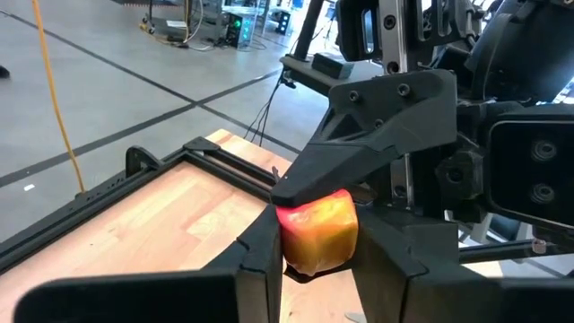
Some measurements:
viewer distance to point (190, 29):
4.40 m
point (166, 215) ↔ point (190, 29) distance:
4.64 m
camera depth of point (171, 13):
4.53 m
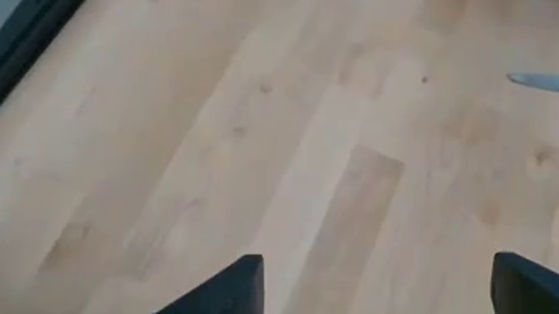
viewer distance to point (118, 99):
0.47 m
point (51, 140) ↔ point (47, 273) distance:
0.12 m
camera depth of point (96, 85):
0.48 m
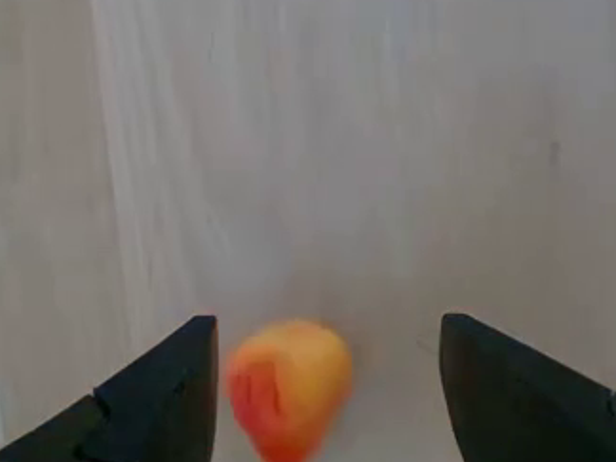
viewer distance to point (101, 210):
0.17 m
point (504, 0) ↔ point (10, 291) distance:
0.16 m
camera depth of point (4, 92):
0.18 m
